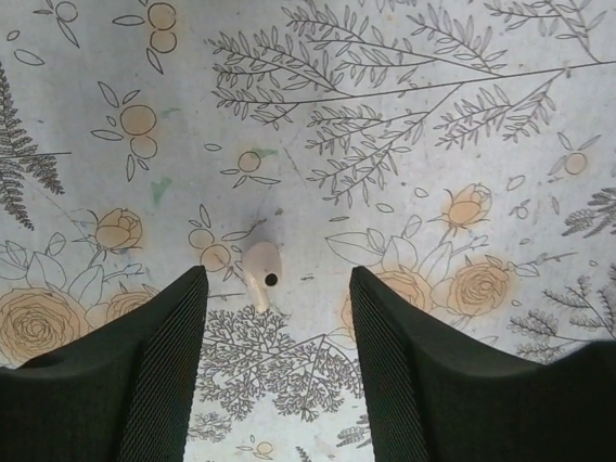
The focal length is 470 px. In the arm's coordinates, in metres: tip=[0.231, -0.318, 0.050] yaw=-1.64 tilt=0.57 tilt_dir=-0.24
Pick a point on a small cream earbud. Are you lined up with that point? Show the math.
Small cream earbud: at (260, 257)
Spot straight below the gripper: (271, 229)
Gap right in the image: about -0.004 m
Gap up in the image: about -0.011 m
Image right, in the arm's axes = (cos(yaw), sin(yaw)) = (cos(-1.64), sin(-1.64)) = (-0.069, -0.998)
Image up, in the arm's axes = (-sin(yaw), cos(yaw)) = (0.998, -0.069)
Move = gap right * image right + gap up * image up = -0.004 * (-0.069, -0.998) + (-0.011) * (0.998, -0.069) = (-0.011, 0.005) m
Goal = tip + move = (0.231, -0.318) + (-0.011, 0.005) = (0.220, -0.313) m
Distance to move = sqrt((-0.011)^2 + 0.005^2) = 0.012 m
Lined up (within 0.02 m)? 0.012 < 0.02, so yes
